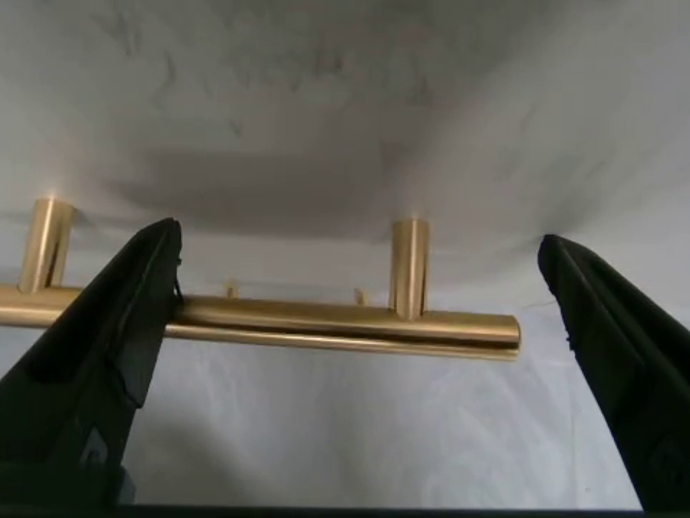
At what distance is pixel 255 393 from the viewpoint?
20.64 inches

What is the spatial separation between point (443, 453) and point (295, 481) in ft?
0.54

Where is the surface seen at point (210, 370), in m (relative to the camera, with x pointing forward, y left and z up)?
(0.526, 0.152, -0.126)

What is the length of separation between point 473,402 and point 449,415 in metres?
0.03

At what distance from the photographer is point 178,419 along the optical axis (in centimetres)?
51.7

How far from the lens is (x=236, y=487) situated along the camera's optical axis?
1.679 feet

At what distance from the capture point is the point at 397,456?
51.8 cm

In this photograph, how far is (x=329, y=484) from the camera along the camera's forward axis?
515 mm

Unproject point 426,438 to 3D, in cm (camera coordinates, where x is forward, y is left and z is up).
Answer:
(52.3, -8.9, -19.8)

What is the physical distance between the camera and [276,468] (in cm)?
51.3

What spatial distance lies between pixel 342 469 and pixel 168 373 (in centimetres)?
22.1

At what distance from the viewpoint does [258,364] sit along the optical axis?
52.9 cm

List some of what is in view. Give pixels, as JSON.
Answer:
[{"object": "handle", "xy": [304, 323]}]

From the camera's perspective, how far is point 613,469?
52.2 cm

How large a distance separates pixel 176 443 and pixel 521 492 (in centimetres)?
38.2
